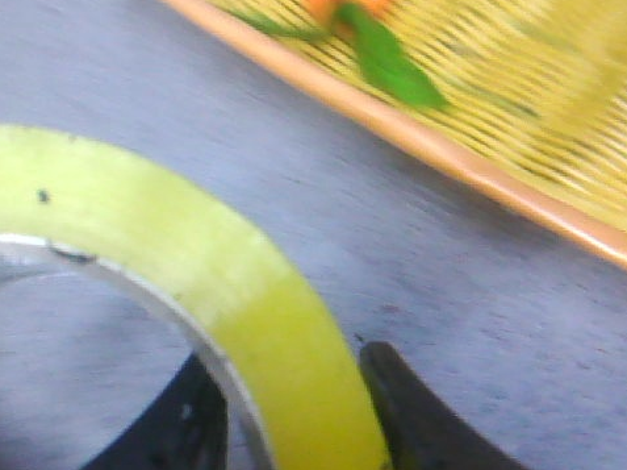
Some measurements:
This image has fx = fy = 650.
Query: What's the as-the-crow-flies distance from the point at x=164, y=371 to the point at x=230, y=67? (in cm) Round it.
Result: 15 centimetres
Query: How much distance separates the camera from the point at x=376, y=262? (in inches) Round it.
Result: 11 inches
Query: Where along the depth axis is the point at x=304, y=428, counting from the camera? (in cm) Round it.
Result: 9 centimetres
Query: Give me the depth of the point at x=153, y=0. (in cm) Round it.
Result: 34 centimetres
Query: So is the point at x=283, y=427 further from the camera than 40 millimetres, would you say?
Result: Yes
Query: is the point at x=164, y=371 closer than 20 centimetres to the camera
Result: No
